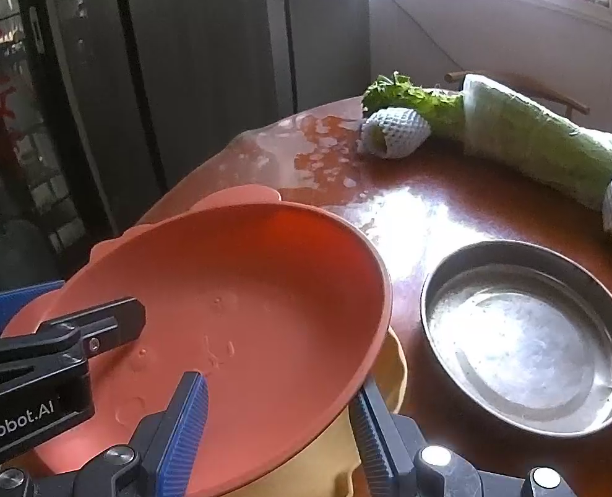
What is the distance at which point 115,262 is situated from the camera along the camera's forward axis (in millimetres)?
166

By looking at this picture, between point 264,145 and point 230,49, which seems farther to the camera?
point 230,49

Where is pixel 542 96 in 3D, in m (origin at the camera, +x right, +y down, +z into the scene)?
(0.767, -0.507, 0.996)

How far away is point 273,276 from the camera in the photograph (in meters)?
0.172

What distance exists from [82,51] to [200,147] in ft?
2.064

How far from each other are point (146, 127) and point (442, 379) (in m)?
1.175

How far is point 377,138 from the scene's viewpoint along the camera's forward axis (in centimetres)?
36.0

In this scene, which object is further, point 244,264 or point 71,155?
point 71,155

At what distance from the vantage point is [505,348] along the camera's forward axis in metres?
0.186

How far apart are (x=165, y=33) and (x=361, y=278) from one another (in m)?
0.990

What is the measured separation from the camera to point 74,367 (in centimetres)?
8.4

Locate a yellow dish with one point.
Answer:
[323,484]

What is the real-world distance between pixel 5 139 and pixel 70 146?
31.0 cm

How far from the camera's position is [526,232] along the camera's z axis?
0.274 meters

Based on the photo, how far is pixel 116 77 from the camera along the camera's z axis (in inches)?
40.52

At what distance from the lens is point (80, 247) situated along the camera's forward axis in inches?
59.96

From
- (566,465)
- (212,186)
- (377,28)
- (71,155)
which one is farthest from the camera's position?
(71,155)

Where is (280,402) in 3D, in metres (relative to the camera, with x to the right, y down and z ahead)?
(-0.008, 0.052, 0.123)
